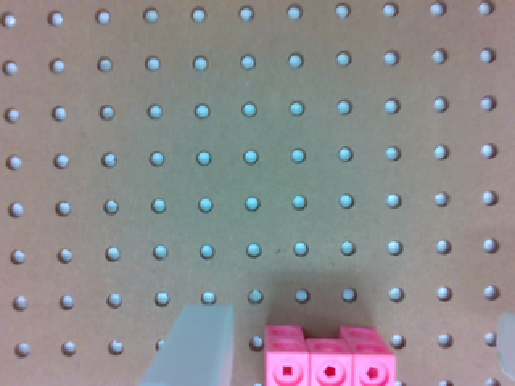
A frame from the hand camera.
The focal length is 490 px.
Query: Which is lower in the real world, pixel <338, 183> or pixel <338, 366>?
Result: It's pixel <338, 183>.
